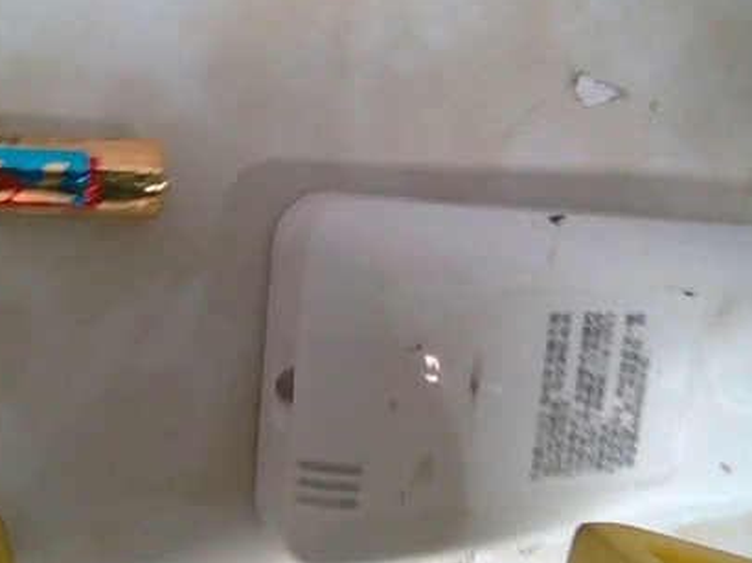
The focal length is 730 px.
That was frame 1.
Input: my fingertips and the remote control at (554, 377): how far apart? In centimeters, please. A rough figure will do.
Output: Right now, the remote control at (554, 377) is 5 centimeters from the gripper tips.
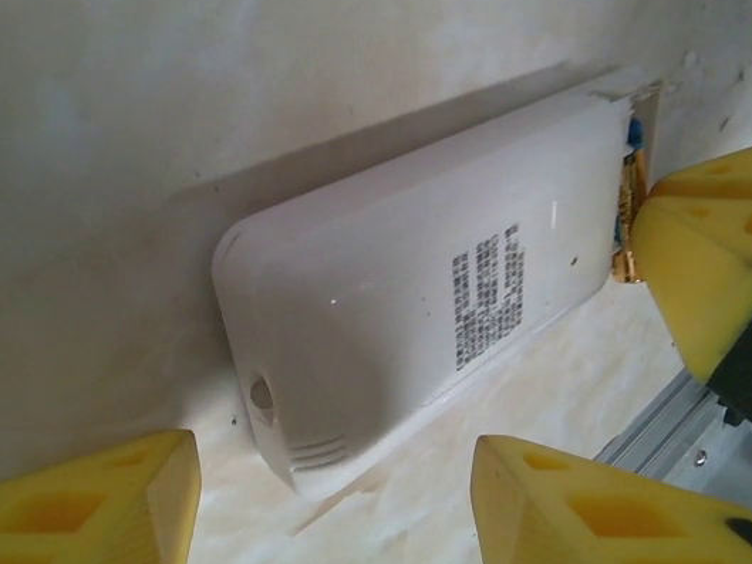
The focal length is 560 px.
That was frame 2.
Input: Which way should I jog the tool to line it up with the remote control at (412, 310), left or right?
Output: To bring the tool in line with the remote control at (412, 310), nudge it right.
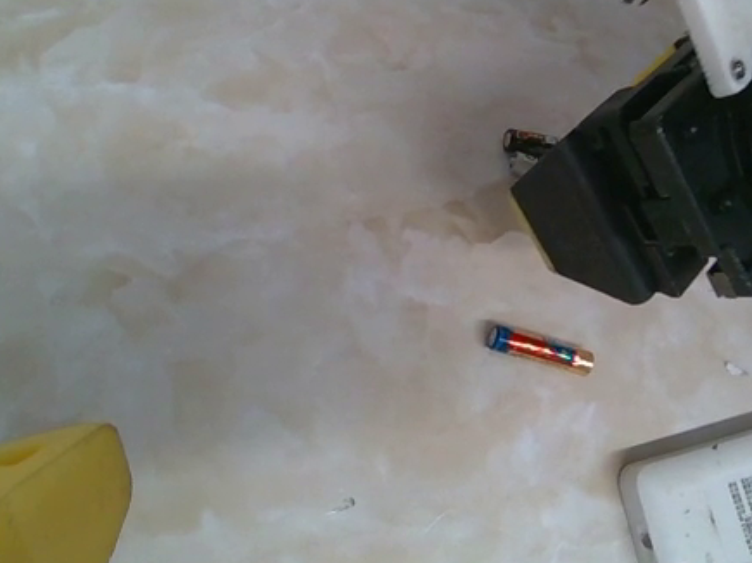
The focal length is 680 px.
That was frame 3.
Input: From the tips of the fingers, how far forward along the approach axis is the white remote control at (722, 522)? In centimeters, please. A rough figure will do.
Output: The gripper's remaining advance to be level with the white remote control at (722, 522) is 11 centimeters.
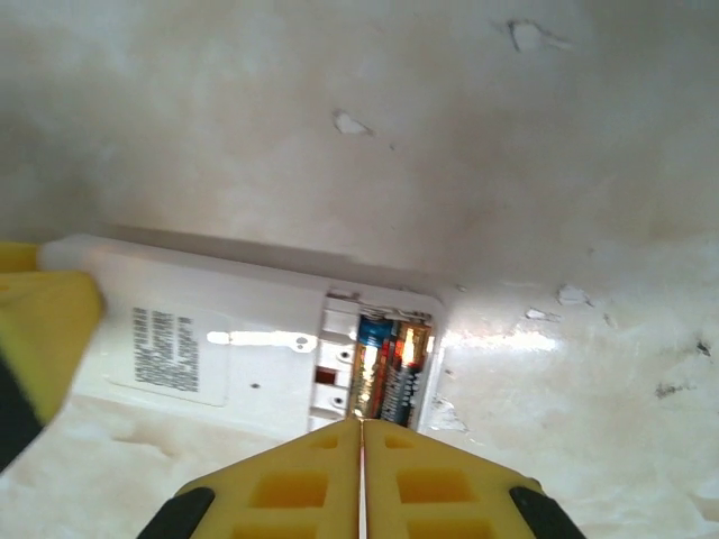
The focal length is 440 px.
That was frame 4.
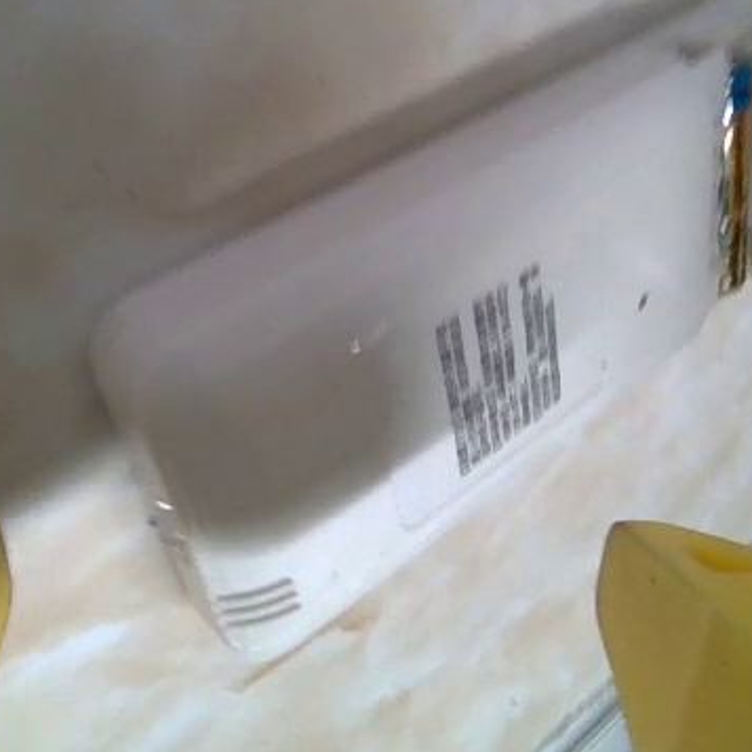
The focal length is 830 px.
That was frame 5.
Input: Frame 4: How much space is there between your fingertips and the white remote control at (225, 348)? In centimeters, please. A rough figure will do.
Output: The white remote control at (225, 348) is located 6 centimeters from the end effector's fingertips.
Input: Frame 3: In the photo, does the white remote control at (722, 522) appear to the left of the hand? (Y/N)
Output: N
